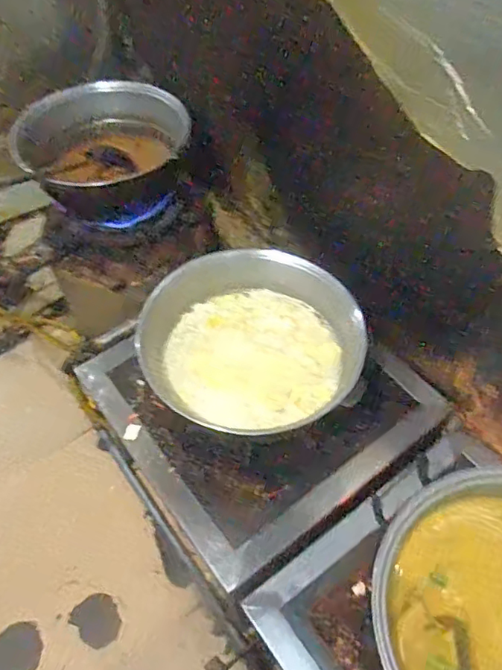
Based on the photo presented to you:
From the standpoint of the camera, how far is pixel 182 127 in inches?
60.27

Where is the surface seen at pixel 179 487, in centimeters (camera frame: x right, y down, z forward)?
(-14.9, 31.5, 114.3)

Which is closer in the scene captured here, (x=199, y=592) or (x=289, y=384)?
(x=289, y=384)

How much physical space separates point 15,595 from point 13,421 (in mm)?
579

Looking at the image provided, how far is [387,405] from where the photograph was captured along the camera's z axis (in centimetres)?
117.6

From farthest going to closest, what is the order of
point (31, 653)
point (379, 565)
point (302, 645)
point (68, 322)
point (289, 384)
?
point (68, 322) > point (31, 653) > point (289, 384) > point (302, 645) > point (379, 565)

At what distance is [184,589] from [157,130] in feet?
4.061

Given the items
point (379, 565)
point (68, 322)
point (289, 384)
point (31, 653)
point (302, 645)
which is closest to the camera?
point (379, 565)

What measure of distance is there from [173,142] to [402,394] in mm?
925

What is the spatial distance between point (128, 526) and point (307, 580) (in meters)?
0.669

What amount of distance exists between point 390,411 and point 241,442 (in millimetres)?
330

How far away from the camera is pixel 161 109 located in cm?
151.2

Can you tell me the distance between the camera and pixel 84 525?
1.551 meters

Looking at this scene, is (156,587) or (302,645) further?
(156,587)

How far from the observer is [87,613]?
1442 millimetres

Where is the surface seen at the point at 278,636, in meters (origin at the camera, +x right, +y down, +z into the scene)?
(0.050, 0.555, 1.013)

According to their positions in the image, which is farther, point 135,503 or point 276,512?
point 135,503

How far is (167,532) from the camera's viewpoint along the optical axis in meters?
1.529

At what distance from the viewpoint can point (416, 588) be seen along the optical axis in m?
0.917

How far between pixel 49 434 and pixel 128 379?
0.687 m

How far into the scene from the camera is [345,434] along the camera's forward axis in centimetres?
115.0

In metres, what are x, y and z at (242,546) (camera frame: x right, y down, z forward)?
(-0.016, 0.401, 1.042)

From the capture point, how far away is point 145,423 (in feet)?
3.948
